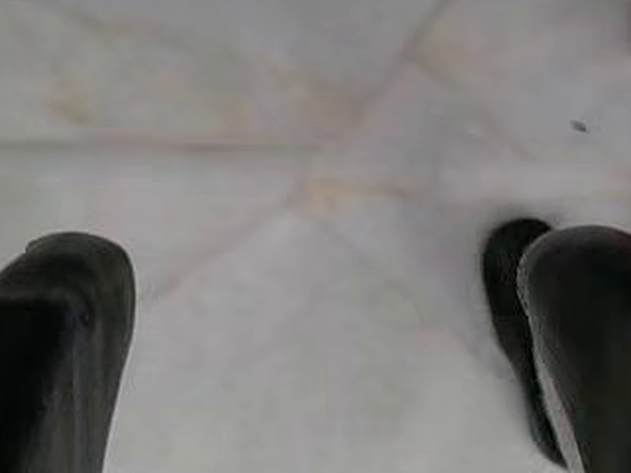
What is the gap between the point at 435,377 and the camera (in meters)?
0.637

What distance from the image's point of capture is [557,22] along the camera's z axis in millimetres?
617

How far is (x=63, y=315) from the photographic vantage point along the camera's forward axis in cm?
7.3

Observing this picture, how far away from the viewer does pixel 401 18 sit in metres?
0.628

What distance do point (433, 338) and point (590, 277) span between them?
556 millimetres

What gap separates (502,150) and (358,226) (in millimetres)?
126

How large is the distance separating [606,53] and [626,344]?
1.931 ft

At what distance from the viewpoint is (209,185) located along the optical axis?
0.651 m

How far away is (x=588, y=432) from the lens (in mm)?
89

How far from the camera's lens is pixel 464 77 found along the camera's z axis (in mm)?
626

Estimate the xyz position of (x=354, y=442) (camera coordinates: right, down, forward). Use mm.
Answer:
(31, 166, 646)

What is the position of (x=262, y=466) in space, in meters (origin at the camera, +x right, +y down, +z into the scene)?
(-0.044, 0.188, 0.656)

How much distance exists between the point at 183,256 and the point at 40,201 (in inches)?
5.24

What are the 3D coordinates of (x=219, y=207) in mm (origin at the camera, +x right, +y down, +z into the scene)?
(-79, -24, 652)

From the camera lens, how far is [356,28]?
0.632 m

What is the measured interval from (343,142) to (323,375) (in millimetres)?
188

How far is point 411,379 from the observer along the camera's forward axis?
25.18 inches

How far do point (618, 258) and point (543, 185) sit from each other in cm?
55.6
